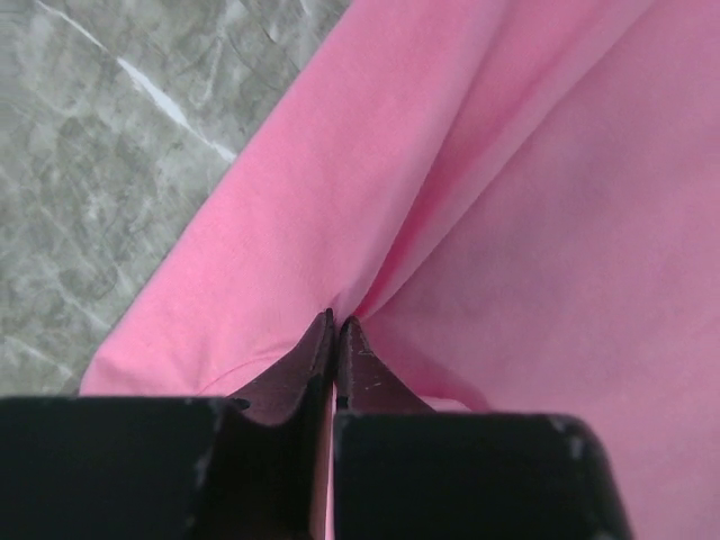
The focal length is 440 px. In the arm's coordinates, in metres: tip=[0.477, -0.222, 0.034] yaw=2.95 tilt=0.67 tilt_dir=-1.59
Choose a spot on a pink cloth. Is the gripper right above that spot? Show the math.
Pink cloth: pixel (484, 177)
Where the gripper would land: (348, 312)
Error right in the picture ~ 0.045 m
Error up in the picture ~ 0.050 m
Picture right, in the arm's axes = (cos(yaw), sin(yaw)) = (cos(2.95), sin(2.95)) = (-0.982, 0.190)
Picture up, in the arm's axes = (-sin(yaw), cos(yaw)) = (-0.190, -0.982)
Move = error right * picture right + error up * picture up = 0.045 * (-0.982, 0.190) + 0.050 * (-0.190, -0.982) = (-0.054, -0.041) m
Target = tip + move = (0.477, -0.222) + (-0.054, -0.041) = (0.423, -0.263) m
Length of the move = sqrt((-0.054)**2 + (-0.041)**2) = 0.068 m
Lined up (within 0.02 m)? 0.068 >= 0.02, so no
